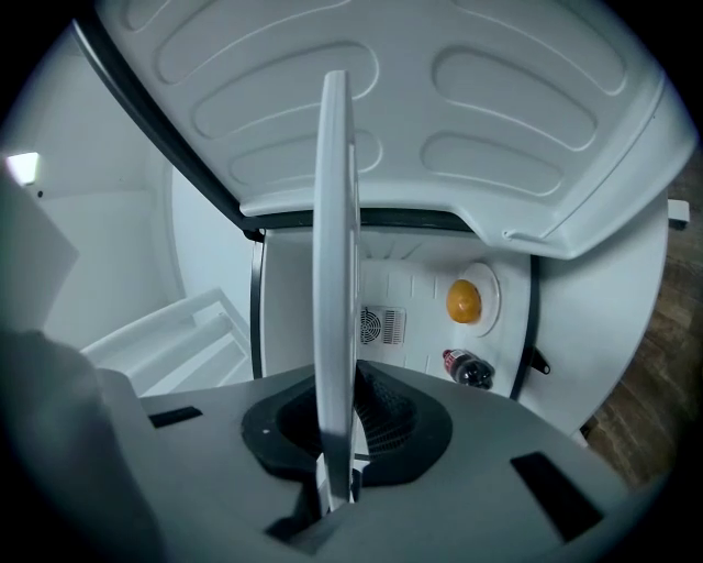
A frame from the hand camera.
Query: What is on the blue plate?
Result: The plate is white; it holds an orange fruit.
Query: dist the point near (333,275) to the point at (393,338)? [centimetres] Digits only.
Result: 31.9
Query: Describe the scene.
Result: A wide fisheye view looks into a small white compartment with its lid or door open, like a fridge. Inside are an orange fruit on a white plate, a bottle of dark drink with a red label, and a vent panel. A pale upright gripper part stands in the foreground, and some wood-look floor shows at the right.
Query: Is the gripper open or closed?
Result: It looks closed.
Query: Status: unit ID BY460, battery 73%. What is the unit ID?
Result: The unit ID is BY460.
